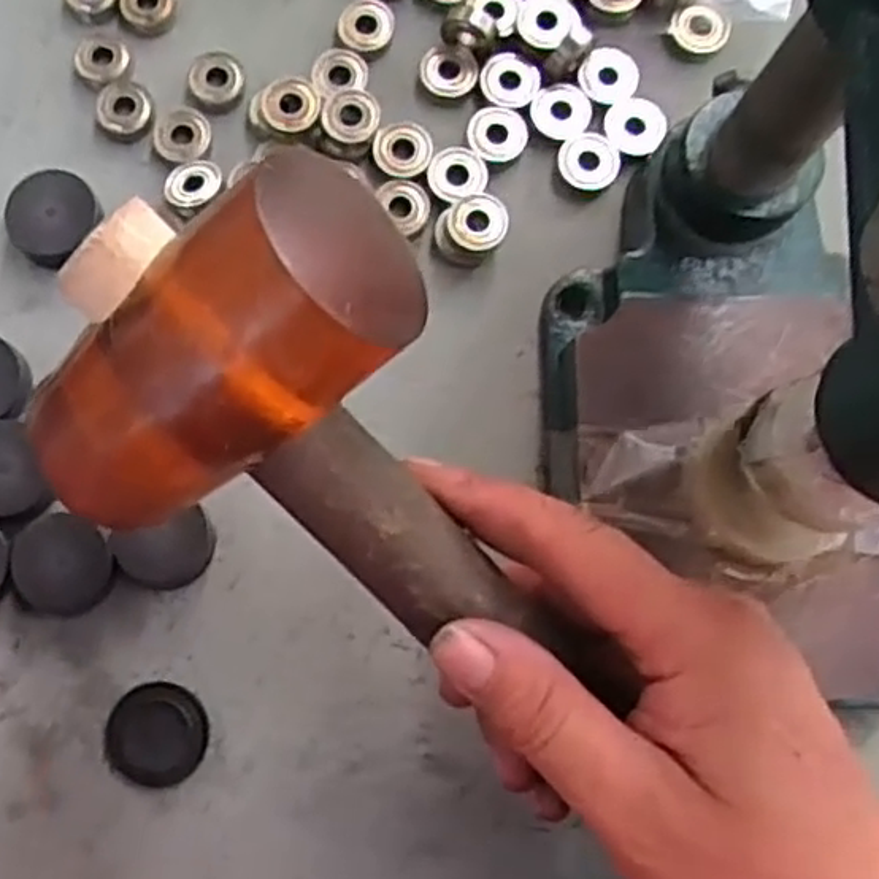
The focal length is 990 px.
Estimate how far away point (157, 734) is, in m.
0.323
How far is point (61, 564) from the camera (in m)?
0.323
